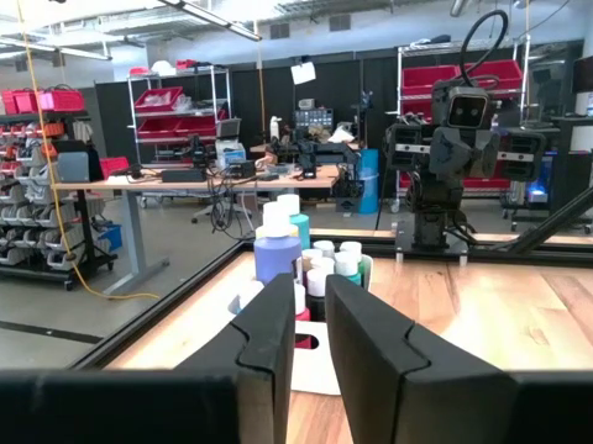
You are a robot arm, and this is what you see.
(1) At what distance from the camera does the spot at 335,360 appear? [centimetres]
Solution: 9.4
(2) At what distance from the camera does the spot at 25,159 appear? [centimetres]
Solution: 259.4
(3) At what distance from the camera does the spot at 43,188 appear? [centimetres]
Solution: 259.7
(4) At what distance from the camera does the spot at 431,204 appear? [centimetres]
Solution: 71.9
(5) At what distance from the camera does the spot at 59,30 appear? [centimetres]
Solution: 508.0
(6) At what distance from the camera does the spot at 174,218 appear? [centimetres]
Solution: 482.4
